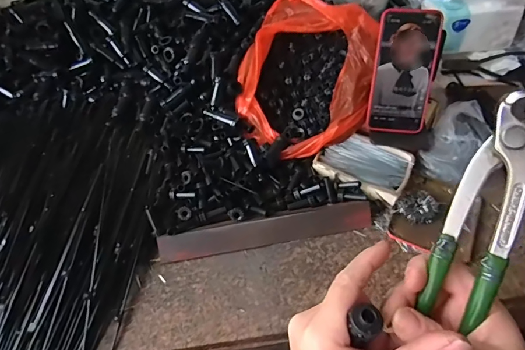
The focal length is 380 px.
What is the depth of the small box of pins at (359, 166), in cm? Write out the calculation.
Opposite edges: (318, 154), (401, 193)
True size across the view ≈ 13.4 cm
Apparent size = √((401 − 318)² + (193 − 154)²) = 92 px
Distance from the camera = focal length × true size / apparent size = 380 × 13.4 / 92 = 55.3 cm
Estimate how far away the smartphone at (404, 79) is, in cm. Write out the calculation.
Opposite edges: (415, 9), (396, 133)
True size across the view ≈ 17.3 cm
Apparent size = √((415 − 396)² + (133 − 9)²) = 125 px
Distance from the camera = focal length × true size / apparent size = 380 × 17.3 / 125 = 52.6 cm
